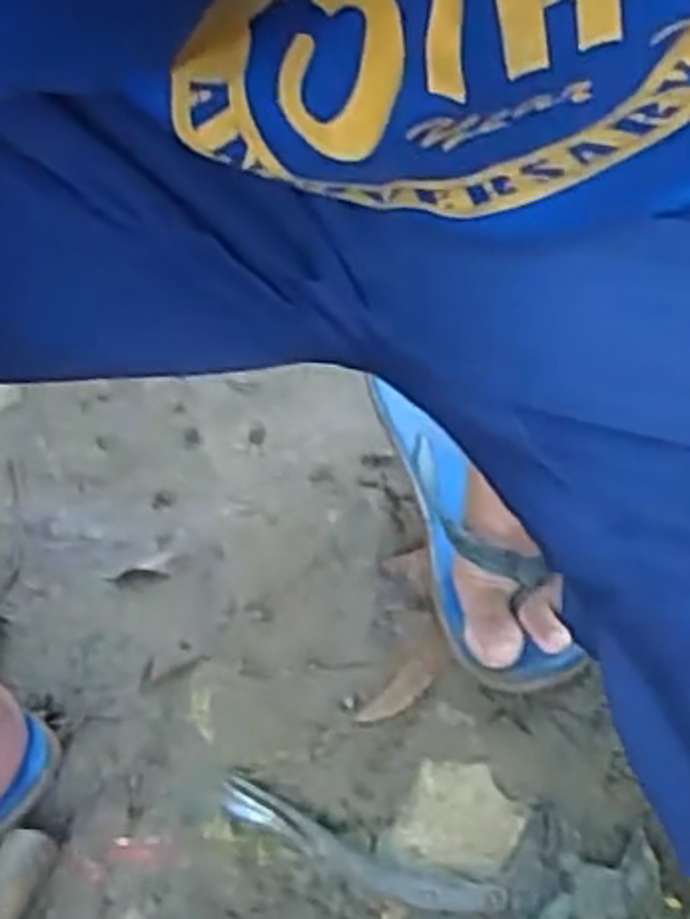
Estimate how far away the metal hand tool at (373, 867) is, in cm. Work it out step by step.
Edges: (221, 798), (497, 912)
True size across the line of sight ~ 14.8 cm
Apparent size = sqrt((497 - 221)**2 + (912 - 798)**2) = 299 px
Focal length ~ 1120 px
Distance = focal length * true size / apparent size = 1120 * 14.8 / 299 = 55.4 cm
